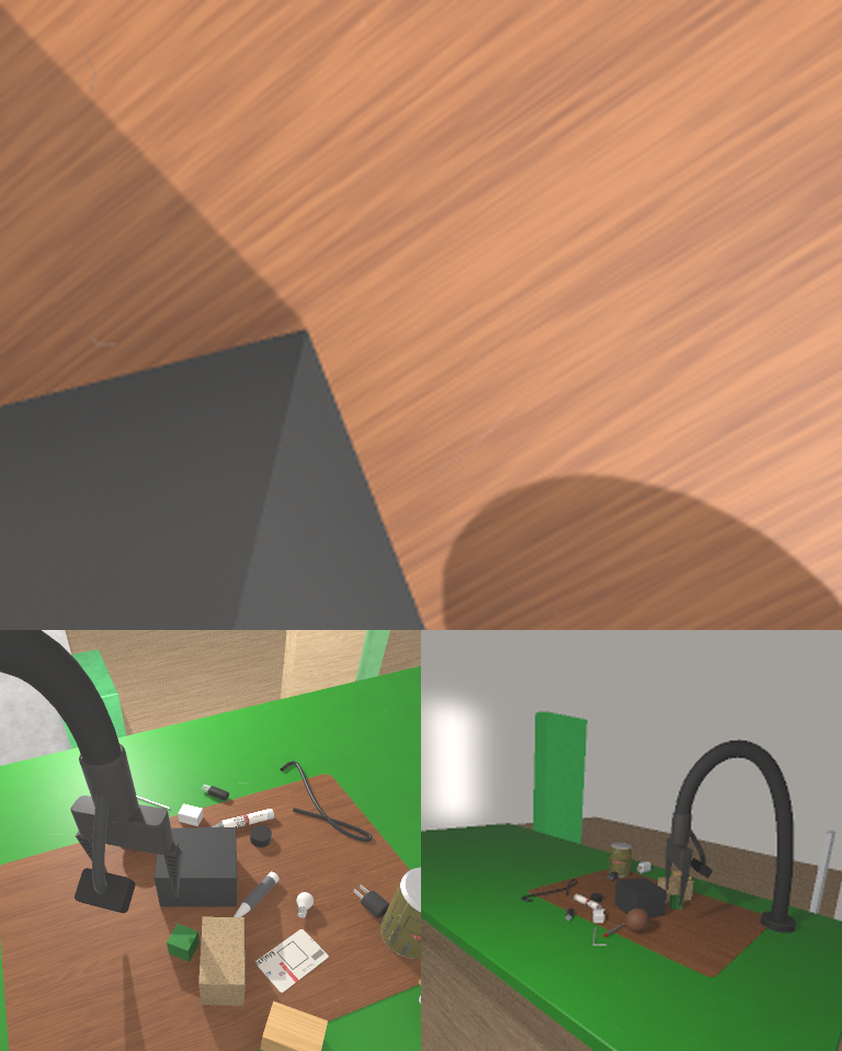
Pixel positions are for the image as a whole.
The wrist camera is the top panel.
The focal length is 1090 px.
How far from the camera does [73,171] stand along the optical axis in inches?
5.46

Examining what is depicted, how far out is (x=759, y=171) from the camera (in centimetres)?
13.6

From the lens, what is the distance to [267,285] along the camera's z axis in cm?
14.6

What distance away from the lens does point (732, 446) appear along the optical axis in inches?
6.15

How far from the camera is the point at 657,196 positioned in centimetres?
13.8

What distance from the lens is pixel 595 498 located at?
161 millimetres

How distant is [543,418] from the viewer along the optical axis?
0.15 metres

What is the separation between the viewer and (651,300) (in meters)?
0.15
